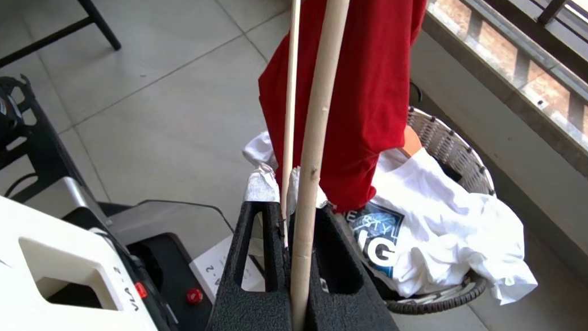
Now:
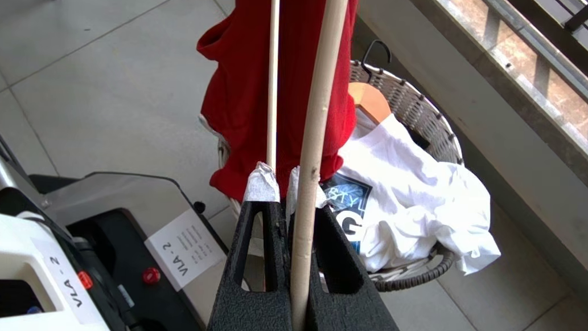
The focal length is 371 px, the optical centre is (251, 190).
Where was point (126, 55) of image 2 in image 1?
[176, 98]
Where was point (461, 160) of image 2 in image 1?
[493, 192]
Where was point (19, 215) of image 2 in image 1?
[90, 229]
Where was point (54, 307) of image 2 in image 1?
[117, 309]
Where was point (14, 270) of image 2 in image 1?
[85, 276]
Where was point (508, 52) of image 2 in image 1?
[539, 90]
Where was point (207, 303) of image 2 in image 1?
hidden
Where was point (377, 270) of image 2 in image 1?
[410, 296]
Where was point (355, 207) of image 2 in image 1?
[388, 235]
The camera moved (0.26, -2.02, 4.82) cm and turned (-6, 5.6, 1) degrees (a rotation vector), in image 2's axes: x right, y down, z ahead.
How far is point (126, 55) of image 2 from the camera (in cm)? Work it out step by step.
Same point in image 1: (176, 98)
Lens distortion: small
Corrected for the turn = (176, 98) rotated by (6, -5.6, -1) degrees = (132, 54)
Shift in x = 132 - 126 = 6 px, too small to triangulate
Depth ~ 100.0 cm
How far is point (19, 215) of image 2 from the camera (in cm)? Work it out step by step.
Same point in image 1: (90, 229)
Lens distortion: small
Corrected for the turn = (90, 229) rotated by (6, -5.6, -1) degrees = (46, 194)
Shift in x = 46 - 19 = 27 px
Pixels from centre = 46 - 251 = -205 px
Depth = (focal length * move right - pixels from centre * move ahead) / shift = (371 * 0.26 - (-205) * 4.82) / 27 = (96.46 - (-988.1)) / 27 = 1084.56 / 27 = 40.2 cm
